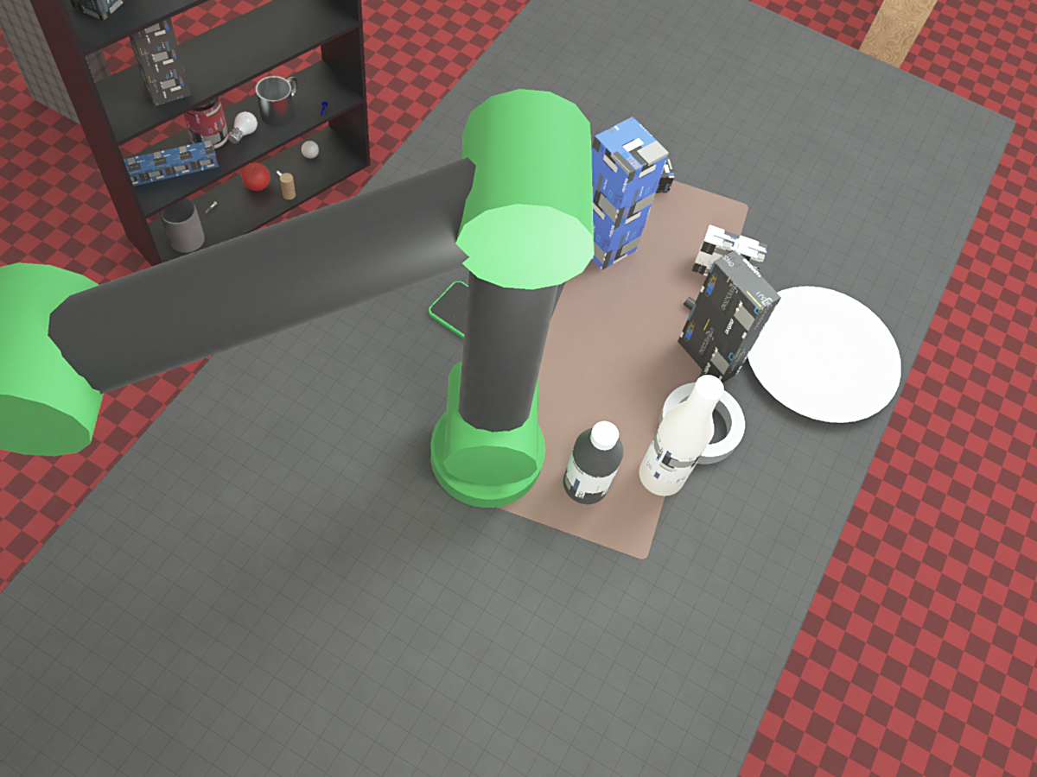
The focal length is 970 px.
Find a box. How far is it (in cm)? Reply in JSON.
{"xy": [728, 316], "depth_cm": 122.3}
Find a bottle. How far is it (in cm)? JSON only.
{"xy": [681, 439], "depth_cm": 111.3}
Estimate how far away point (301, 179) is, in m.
2.437
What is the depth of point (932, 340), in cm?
239.3
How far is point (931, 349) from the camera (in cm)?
238.0
